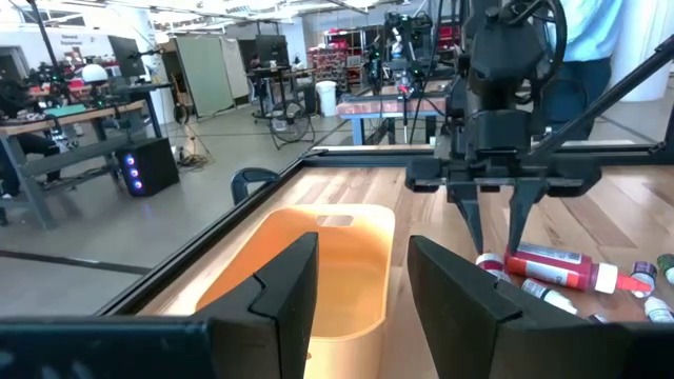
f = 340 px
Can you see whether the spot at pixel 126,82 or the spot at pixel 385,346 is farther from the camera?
The spot at pixel 126,82.

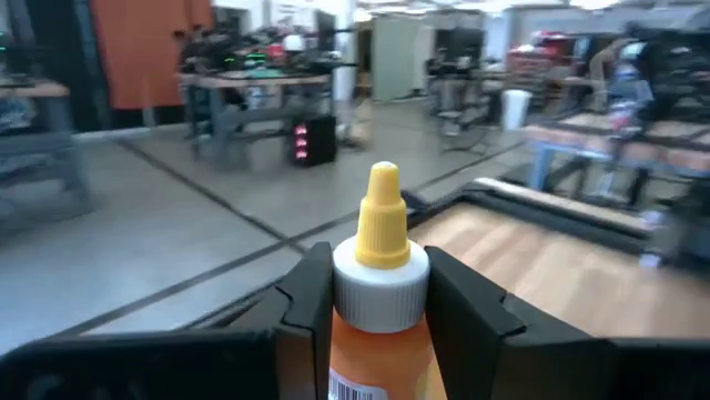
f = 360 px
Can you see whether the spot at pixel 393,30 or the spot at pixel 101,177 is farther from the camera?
The spot at pixel 393,30.

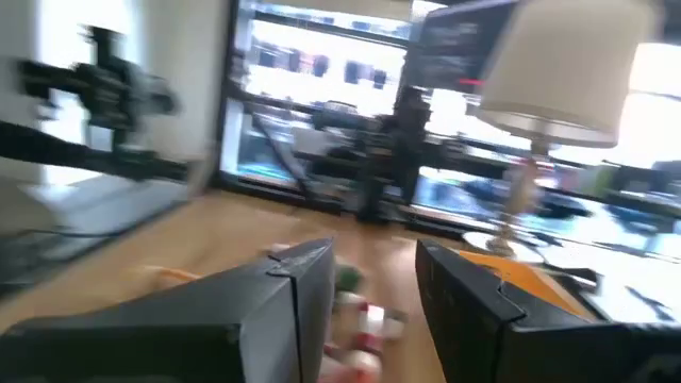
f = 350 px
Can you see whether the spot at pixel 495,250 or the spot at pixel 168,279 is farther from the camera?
The spot at pixel 495,250.

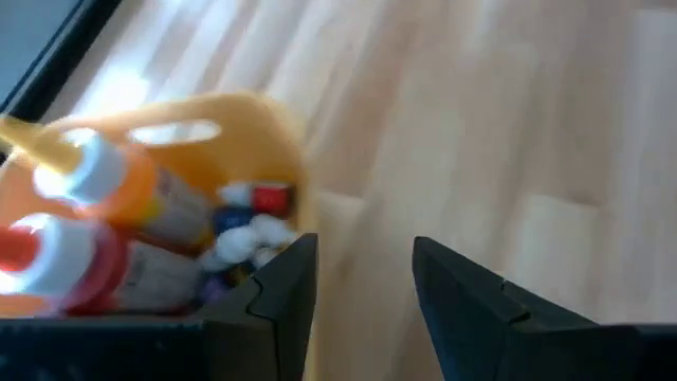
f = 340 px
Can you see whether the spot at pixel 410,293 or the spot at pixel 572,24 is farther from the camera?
The spot at pixel 572,24.

